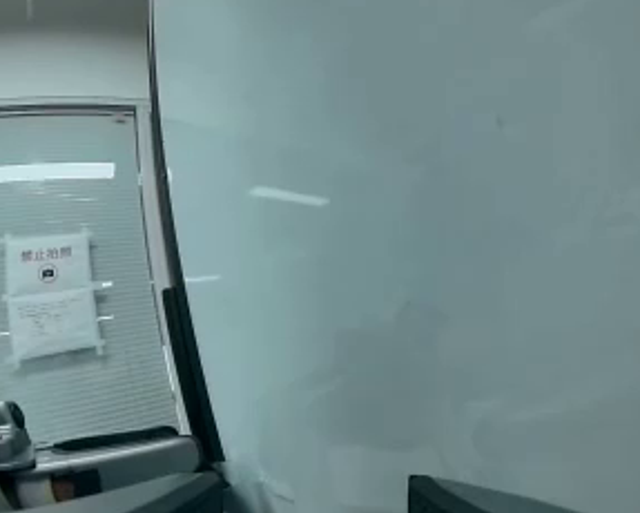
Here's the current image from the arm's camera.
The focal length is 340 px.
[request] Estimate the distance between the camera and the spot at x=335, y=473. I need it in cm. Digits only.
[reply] 15.1
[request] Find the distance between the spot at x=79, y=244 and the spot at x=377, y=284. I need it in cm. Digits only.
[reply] 137.0
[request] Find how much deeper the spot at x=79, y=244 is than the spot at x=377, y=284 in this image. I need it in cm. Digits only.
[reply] 99.9
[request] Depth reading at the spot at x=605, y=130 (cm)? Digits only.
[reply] 7.4
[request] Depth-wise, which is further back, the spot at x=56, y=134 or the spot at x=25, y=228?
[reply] spot at x=56, y=134
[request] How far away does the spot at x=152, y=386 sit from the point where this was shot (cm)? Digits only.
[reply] 109.4
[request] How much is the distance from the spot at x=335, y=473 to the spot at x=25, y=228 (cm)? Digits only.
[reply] 144.2
